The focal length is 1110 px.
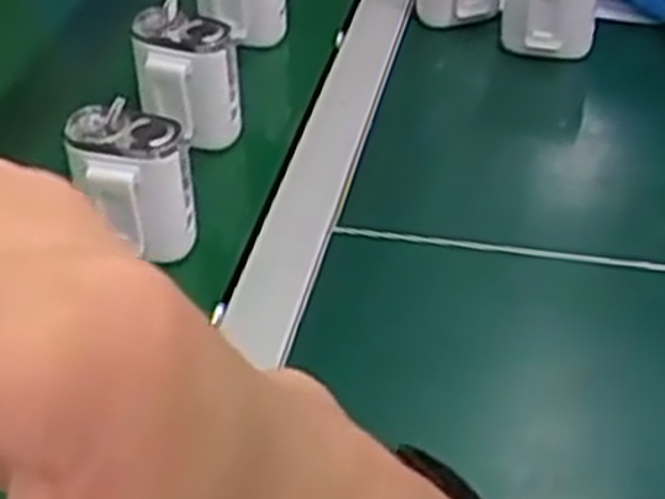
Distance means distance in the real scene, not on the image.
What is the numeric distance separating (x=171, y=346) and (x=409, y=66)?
0.703 m

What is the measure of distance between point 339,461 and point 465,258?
1.565 ft

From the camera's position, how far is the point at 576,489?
1.713 ft

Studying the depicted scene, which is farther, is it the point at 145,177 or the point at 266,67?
the point at 266,67

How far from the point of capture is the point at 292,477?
0.567 feet

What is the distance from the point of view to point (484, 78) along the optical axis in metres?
0.829

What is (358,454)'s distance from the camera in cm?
20.0

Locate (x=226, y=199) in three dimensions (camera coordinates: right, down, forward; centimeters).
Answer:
(-7.6, -3.6, 80.4)

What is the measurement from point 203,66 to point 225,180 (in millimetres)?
107

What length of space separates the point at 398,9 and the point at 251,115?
0.485ft

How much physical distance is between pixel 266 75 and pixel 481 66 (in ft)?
0.565

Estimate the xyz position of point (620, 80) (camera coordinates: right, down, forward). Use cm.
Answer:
(21.3, -12.5, 82.4)

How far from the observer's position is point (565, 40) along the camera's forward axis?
0.818 m

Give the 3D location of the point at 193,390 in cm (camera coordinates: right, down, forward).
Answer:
(-1.8, 1.8, 14.2)

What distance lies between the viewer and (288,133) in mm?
925

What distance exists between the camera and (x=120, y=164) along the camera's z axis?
61.8cm

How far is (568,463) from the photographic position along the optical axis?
53.6 cm

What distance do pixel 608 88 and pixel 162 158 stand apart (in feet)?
1.192

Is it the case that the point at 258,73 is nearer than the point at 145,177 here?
No

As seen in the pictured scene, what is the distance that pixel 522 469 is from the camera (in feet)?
1.715
